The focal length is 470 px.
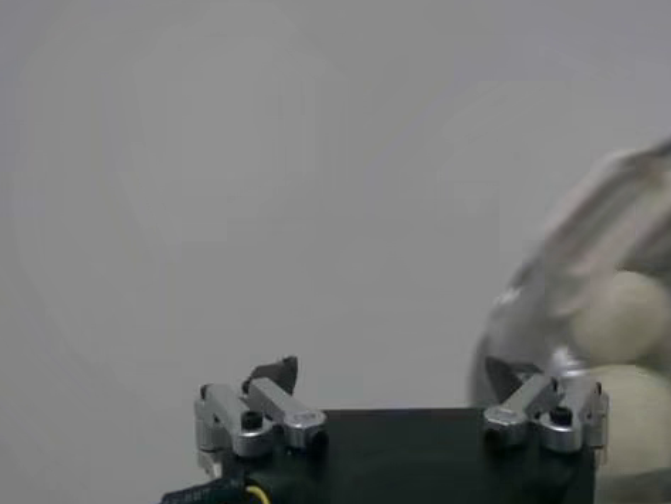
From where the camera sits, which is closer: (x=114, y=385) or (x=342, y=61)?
(x=114, y=385)

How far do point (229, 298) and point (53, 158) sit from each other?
0.26m

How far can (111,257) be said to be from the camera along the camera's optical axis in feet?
1.76

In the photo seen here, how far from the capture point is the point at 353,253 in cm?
53.6

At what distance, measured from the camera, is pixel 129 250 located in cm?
53.9

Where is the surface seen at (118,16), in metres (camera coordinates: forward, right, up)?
(0.562, -0.253, 0.276)

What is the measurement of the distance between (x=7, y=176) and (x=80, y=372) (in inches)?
9.40

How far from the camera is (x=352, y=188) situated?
1.791 feet

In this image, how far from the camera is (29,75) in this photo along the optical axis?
563 millimetres

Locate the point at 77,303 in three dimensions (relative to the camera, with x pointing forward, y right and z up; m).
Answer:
(0.532, -0.284, -0.056)

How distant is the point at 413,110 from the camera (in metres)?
0.56

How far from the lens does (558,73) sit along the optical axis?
566 mm

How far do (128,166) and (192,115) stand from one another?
9.4 centimetres

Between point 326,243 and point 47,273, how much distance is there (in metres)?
0.31

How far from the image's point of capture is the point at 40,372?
52.5 centimetres

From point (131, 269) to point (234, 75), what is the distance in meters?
0.25

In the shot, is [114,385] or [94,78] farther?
[94,78]

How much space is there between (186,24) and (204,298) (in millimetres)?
324

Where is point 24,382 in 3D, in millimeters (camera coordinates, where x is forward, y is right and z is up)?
(524, -336, -141)

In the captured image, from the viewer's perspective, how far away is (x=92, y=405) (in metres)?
0.52
